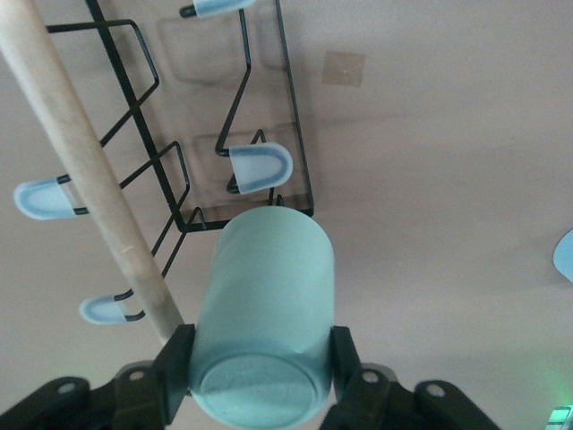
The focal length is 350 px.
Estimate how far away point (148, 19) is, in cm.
24.8
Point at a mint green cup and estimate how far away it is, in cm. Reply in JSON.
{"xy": [260, 371], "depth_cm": 12.9}
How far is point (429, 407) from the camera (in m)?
0.098
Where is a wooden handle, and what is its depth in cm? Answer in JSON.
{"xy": [29, 49], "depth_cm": 9.9}
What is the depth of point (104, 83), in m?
0.274
